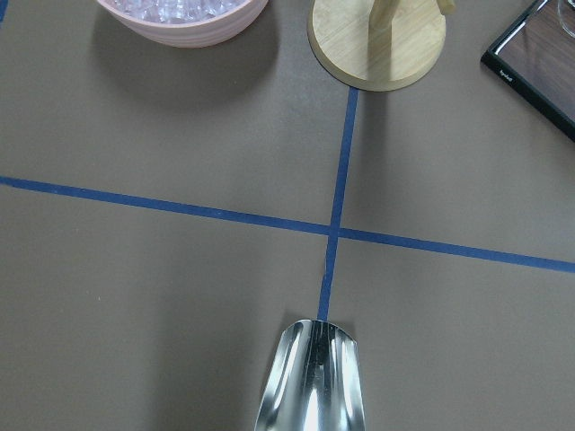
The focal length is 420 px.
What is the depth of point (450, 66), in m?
0.455
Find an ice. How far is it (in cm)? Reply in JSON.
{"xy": [150, 13], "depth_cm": 40.0}
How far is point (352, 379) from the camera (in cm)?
38.4
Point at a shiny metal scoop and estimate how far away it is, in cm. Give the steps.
Pixel: (312, 394)
Endpoints: (269, 375), (358, 375)
Apparent size = 358 - 269 = 89 px
True size ≈ 8.3 cm
Distance = focal length * true size / apparent size = 420 * 8.3 / 89 = 39.2 cm
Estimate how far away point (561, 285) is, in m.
0.417
